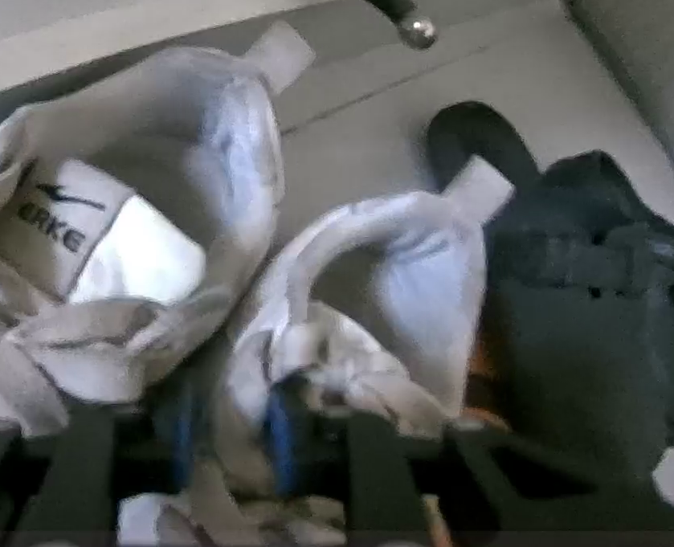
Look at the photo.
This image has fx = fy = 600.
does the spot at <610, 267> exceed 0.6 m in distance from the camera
no
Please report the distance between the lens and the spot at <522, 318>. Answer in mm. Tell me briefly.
The z-distance from the camera to the spot at <522, 318> is 338 mm.
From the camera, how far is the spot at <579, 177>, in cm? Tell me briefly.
In this image, the depth of the spot at <579, 177> is roughly 44.7 cm.
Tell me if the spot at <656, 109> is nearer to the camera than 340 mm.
no
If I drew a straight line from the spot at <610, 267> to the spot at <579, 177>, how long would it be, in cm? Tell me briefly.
The straight-line distance between the spot at <610, 267> and the spot at <579, 177> is 14.6 cm.
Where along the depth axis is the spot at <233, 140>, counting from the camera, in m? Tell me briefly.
The spot at <233, 140> appears at a camera distance of 0.195 m.
